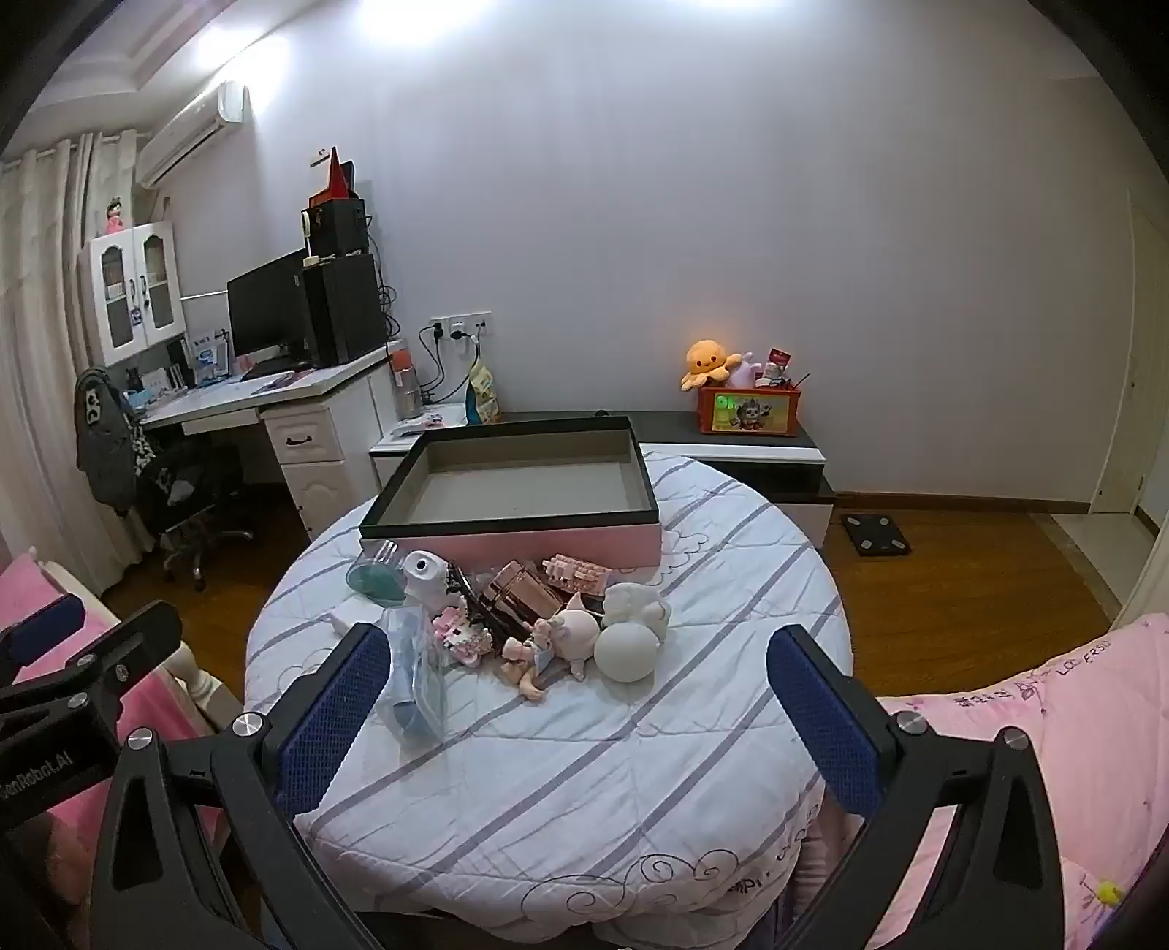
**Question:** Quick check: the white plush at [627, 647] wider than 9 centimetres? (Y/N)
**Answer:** N.

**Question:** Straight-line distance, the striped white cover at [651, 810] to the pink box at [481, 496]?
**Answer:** 38.9 centimetres.

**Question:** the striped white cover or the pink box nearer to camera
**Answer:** The striped white cover.

